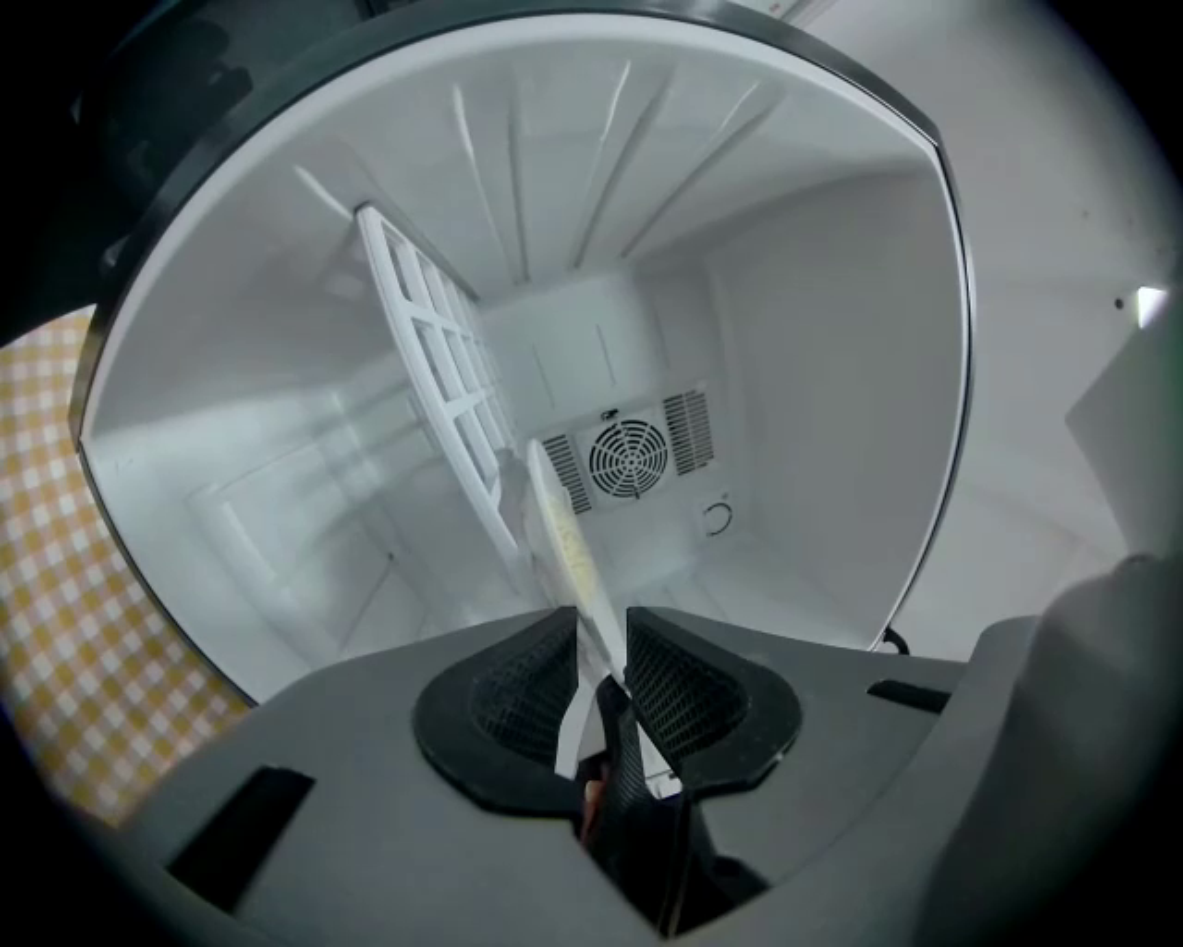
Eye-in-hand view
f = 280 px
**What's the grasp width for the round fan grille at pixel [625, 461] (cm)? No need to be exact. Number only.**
8

